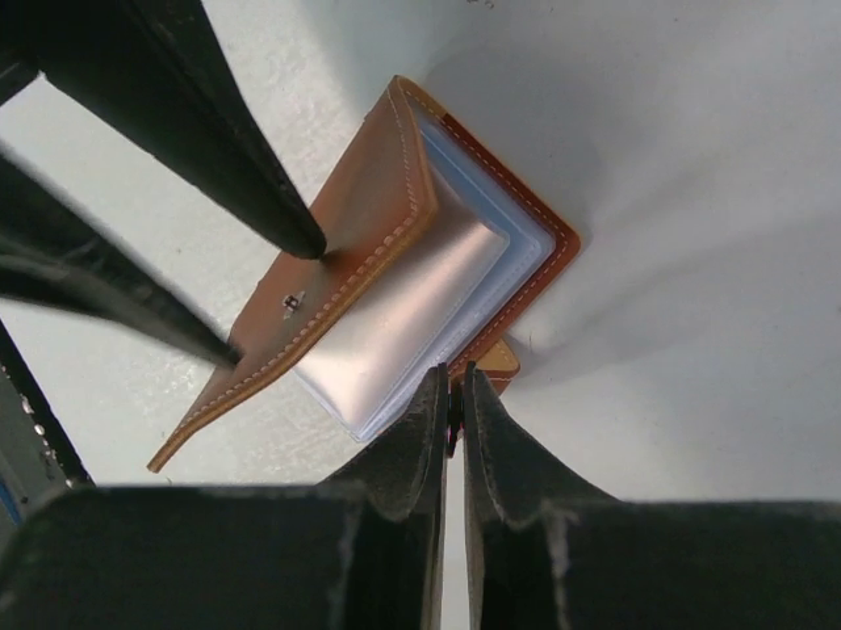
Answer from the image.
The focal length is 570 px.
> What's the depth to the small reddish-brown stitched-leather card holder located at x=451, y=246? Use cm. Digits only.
15.5
